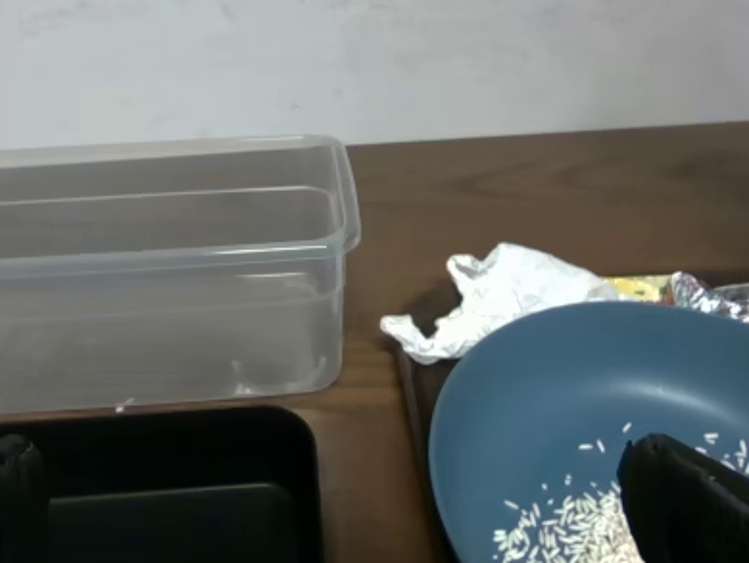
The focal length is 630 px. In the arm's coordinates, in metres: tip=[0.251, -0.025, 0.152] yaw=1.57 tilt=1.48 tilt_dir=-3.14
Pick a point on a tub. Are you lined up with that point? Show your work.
Tub: pixel (39, 277)
Where the gripper would land if lowered vertically: below the image
Offset right in the image ≈ -0.130 m
Offset up in the image ≈ 0.164 m
Image right, in the arm's axes = (cos(yaw), sin(yaw)) = (cos(1.57), sin(1.57)) = (0.001, 1.000)
Image up, in the arm's axes = (-sin(yaw), cos(yaw)) = (-1.000, 0.001)
Move = offset right · image right + offset up · image up = -0.130 · (0.001, 1.000) + 0.164 · (-1.000, 0.001) = (-0.164, -0.130) m
New position = tip + move = (0.251, -0.025) + (-0.164, -0.130) = (0.087, -0.155) m
Distance to move = √((-0.164)² + (-0.130)²) = 0.209 m
Lined up (within 0.02 m)? 0.209 ≥ 0.02, so no
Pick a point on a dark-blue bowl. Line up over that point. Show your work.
Dark-blue bowl: pixel (634, 383)
Where the gripper would land if lowered vertically: below the image
Offset right in the image ≈ 0.149 m
Offset up in the image ≈ 0.165 m
Image right, in the arm's axes = (cos(yaw), sin(yaw)) = (cos(1.57), sin(1.57)) = (0.001, 1.000)
Image up, in the arm's axes = (-sin(yaw), cos(yaw)) = (-1.000, 0.001)
Move = offset right · image right + offset up · image up = 0.149 · (0.001, 1.000) + 0.165 · (-1.000, 0.001) = (-0.165, 0.149) m
New position = tip + move = (0.251, -0.025) + (-0.165, 0.149) = (0.086, 0.124) m
Distance to move = √((-0.165)² + 0.149²) = 0.222 m
Lined up before moving (within 0.02 m)? 0.222 ≥ 0.02, so no
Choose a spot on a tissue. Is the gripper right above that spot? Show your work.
Tissue: pixel (509, 287)
Where the gripper would land if lowered vertically: below the image
Offset right in the image ≈ 0.102 m
Offset up in the image ≈ 0.237 m
Image right, in the arm's axes = (cos(yaw), sin(yaw)) = (cos(1.57), sin(1.57)) = (0.001, 1.000)
Image up, in the arm's axes = (-sin(yaw), cos(yaw)) = (-1.000, 0.001)
Move = offset right · image right + offset up · image up = 0.102 · (0.001, 1.000) + 0.237 · (-1.000, 0.001) = (-0.237, 0.102) m
New position = tip + move = (0.251, -0.025) + (-0.237, 0.102) = (0.014, 0.077) m
Distance to move = √((-0.237)² + 0.102²) = 0.258 m
Lined up (within 0.02 m)? 0.258 ≥ 0.02, so no
